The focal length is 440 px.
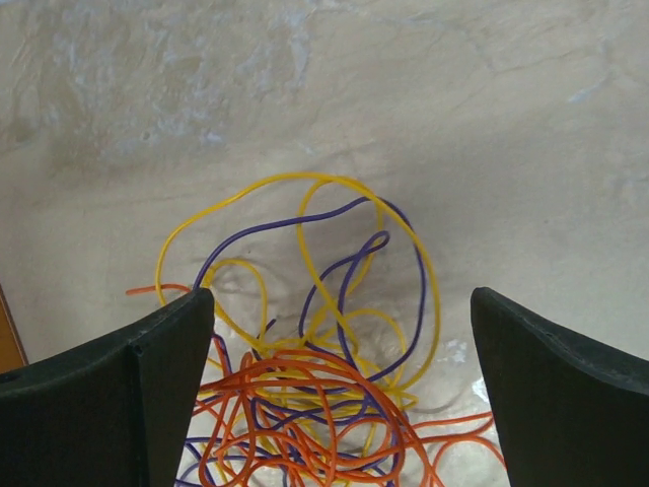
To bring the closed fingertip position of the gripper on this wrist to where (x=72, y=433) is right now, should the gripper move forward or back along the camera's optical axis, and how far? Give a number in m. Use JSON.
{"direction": "back", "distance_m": 0.076}

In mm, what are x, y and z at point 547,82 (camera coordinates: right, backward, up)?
(92, -177, 66)

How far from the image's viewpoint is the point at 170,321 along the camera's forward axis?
112 millimetres

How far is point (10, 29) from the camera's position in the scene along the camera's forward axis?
20.1cm

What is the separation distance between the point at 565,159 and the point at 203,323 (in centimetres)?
15.6

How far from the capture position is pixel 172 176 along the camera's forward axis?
0.199m

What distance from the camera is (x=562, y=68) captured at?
0.578ft

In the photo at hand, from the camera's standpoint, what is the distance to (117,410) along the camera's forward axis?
87 millimetres

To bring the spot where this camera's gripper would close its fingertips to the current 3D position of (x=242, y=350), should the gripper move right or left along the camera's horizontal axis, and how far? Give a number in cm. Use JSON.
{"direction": "left", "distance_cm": 4.3}

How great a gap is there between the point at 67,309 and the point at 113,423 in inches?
5.82

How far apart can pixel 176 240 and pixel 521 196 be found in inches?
5.98

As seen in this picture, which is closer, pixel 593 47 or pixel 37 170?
pixel 593 47

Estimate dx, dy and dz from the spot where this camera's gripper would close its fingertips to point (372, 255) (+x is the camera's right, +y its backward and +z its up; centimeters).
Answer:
(1.5, -4.2, 1.3)

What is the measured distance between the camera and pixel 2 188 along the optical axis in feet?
0.683

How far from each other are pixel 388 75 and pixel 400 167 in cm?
3.9

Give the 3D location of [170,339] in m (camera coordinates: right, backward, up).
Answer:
(-0.038, -0.112, -0.024)

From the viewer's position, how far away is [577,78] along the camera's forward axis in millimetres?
176

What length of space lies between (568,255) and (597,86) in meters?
0.070

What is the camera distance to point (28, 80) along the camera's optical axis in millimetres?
202

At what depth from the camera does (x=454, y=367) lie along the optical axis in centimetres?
19.2

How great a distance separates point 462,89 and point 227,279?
5.13 inches

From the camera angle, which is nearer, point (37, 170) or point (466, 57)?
point (466, 57)

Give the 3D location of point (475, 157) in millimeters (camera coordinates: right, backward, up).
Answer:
(64, -183, 36)

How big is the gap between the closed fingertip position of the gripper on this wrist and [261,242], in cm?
6.1

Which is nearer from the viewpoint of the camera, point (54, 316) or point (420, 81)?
point (420, 81)
